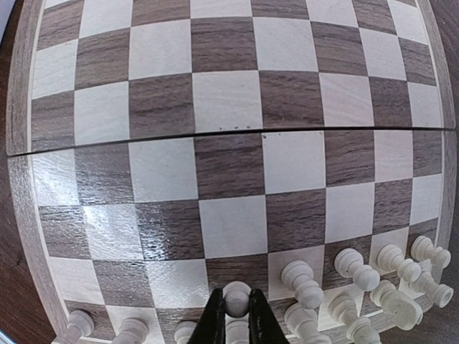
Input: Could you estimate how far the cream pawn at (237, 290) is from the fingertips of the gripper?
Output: 9 millimeters
